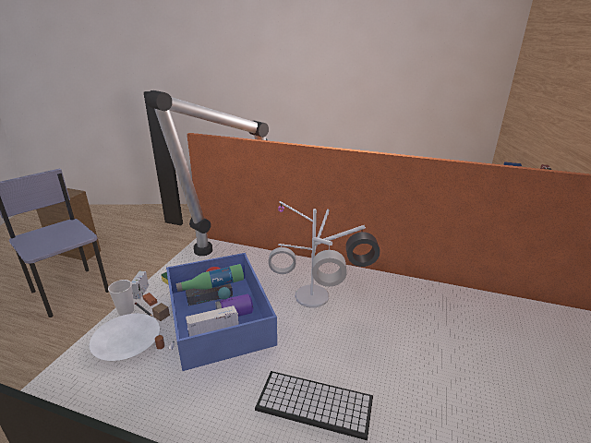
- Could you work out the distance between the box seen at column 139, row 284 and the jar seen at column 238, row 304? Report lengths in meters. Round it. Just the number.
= 0.4
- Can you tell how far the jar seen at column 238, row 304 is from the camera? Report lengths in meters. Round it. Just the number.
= 1.3
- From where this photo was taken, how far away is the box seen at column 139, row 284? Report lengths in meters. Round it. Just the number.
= 1.5
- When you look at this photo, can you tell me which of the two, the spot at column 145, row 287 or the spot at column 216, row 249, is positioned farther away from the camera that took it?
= spot at column 216, row 249
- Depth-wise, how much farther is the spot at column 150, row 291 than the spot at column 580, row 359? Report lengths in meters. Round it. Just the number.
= 0.3
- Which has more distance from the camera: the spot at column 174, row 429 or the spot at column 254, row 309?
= spot at column 254, row 309
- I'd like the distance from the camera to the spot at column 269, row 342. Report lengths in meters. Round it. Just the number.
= 1.2
